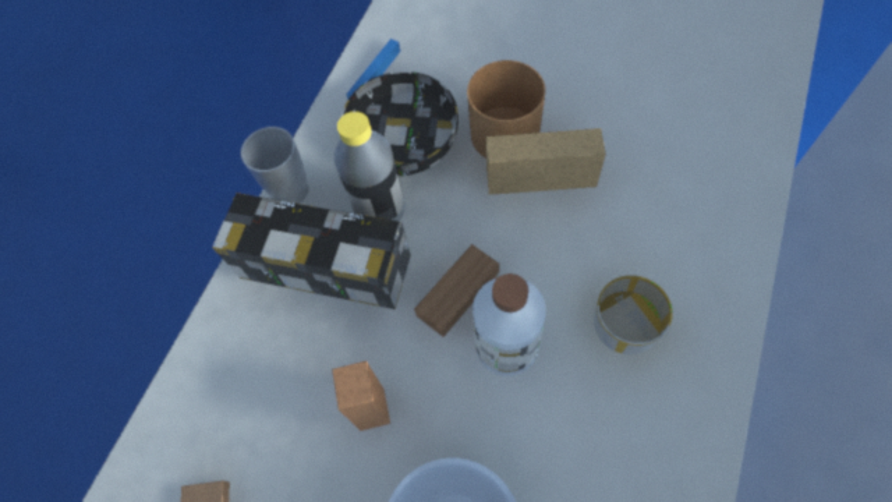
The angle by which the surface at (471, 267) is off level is 0 degrees.
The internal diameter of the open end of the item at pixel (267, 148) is 0.054 m.
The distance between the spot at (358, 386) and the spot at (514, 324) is 0.143 m.
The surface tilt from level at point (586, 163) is 90 degrees.
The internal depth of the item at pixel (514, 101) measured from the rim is 0.078 m.
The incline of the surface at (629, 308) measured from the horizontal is 0 degrees.
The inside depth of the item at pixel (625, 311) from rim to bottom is 0.033 m.
